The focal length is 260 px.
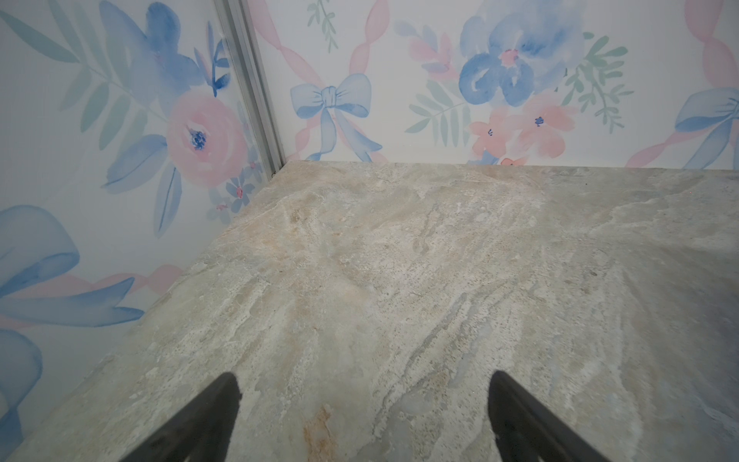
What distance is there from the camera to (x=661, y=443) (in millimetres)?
148

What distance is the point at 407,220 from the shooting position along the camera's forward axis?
32.6cm

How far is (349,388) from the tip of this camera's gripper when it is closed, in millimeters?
102

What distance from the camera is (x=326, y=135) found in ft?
1.568

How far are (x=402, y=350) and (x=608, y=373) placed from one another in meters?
0.141

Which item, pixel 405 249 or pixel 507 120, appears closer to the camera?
pixel 405 249

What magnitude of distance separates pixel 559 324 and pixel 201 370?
0.284m

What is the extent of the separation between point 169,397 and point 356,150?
0.410 m

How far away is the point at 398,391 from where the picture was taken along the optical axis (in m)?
0.179

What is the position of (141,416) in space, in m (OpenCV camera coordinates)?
(-0.155, 0.117, 0.179)

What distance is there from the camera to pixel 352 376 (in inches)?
7.44

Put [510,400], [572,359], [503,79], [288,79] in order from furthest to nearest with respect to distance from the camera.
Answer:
1. [288,79]
2. [503,79]
3. [572,359]
4. [510,400]

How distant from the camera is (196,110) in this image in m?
0.353

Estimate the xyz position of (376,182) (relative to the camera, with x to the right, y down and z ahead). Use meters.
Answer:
(0.019, -0.077, 0.403)

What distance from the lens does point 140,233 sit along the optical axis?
29.3 centimetres

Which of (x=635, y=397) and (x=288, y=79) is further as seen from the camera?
(x=288, y=79)

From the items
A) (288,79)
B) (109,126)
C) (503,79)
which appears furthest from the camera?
(288,79)

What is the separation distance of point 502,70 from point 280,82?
35.1 cm

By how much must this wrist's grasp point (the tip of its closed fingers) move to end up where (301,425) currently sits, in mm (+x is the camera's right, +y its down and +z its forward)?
(-40, 64, 74)

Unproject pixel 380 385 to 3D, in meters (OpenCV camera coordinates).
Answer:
(0.011, 0.099, 0.183)

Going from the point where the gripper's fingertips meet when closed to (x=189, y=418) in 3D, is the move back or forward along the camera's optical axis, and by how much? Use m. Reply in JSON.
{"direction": "back", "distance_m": 0.024}

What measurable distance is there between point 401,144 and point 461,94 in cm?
11.6

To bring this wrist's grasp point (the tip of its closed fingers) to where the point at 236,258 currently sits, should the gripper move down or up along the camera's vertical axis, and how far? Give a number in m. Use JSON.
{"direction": "up", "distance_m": 0.026}

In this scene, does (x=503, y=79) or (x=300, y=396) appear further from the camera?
(x=503, y=79)

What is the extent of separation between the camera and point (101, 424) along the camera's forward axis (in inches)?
6.97

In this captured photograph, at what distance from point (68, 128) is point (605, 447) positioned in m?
0.454

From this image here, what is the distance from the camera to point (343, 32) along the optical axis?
1.267 feet
